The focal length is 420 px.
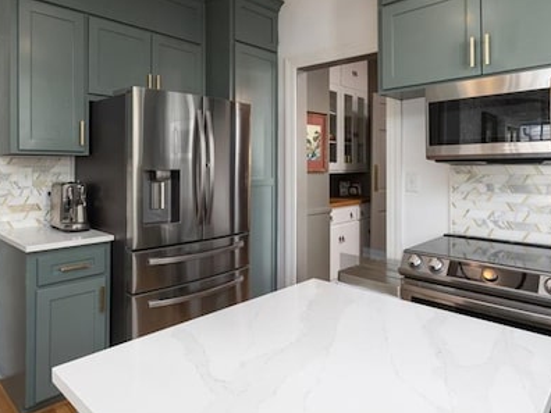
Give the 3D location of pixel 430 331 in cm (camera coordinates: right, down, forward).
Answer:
(40, 33, 116)

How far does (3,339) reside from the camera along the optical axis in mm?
2411

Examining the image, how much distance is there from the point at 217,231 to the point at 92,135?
997 millimetres

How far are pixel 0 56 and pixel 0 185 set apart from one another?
78 centimetres

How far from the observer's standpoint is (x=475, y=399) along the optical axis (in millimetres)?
835

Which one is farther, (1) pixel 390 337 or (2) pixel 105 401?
(1) pixel 390 337

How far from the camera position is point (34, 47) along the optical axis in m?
2.25

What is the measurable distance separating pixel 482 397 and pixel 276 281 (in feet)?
8.80

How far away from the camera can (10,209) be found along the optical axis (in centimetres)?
250

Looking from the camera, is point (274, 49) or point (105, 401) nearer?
point (105, 401)

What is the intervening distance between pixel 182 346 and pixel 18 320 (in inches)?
65.0

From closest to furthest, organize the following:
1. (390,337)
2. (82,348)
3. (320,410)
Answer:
(320,410) < (390,337) < (82,348)

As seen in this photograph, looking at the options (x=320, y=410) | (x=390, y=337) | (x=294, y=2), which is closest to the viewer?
(x=320, y=410)

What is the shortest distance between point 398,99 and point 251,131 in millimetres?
1052

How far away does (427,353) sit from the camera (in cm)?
103

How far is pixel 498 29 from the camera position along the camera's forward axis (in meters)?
1.95

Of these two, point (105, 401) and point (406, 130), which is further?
point (406, 130)

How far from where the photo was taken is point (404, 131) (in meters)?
2.70

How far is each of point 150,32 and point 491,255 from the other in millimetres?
2498

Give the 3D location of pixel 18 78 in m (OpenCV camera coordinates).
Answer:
(-1.46, -0.72, 2.21)

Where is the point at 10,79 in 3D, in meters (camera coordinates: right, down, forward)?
(-1.50, -0.71, 2.20)

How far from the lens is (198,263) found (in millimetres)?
2575

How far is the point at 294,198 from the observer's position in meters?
3.39
